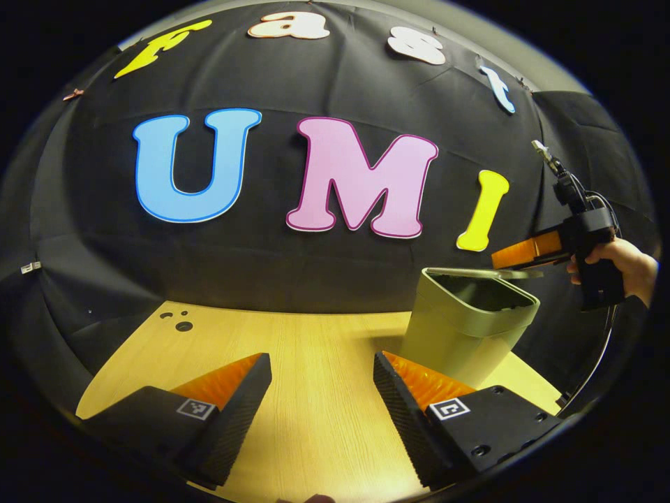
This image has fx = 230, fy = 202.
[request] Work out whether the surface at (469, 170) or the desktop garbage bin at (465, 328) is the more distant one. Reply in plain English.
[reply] the surface at (469, 170)
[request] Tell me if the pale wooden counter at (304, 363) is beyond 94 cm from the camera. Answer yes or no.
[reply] No.
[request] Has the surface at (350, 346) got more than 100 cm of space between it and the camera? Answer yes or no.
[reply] No.
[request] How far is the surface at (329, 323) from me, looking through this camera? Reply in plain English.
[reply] About 64.2 cm.
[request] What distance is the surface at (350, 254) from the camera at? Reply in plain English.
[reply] It's 57.5 cm away.
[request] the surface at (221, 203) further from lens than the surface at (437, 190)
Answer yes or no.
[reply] No.
